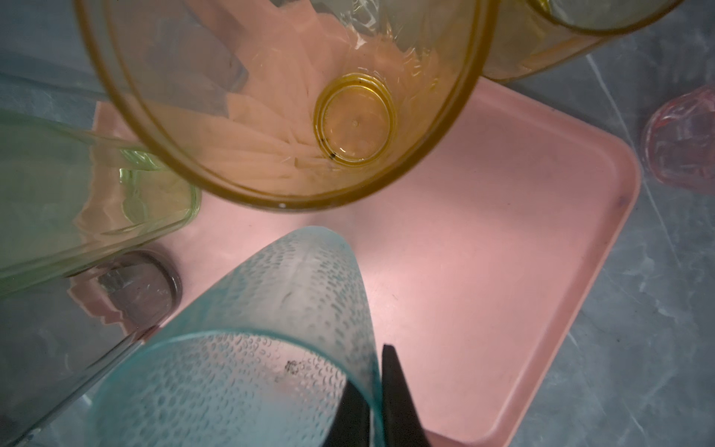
point x=444, y=196 z-depth (cm): 19
camera range to point x=616, y=96 (cm): 18
greater camera distance (point x=638, y=44, point x=578, y=415): point x=578, y=415
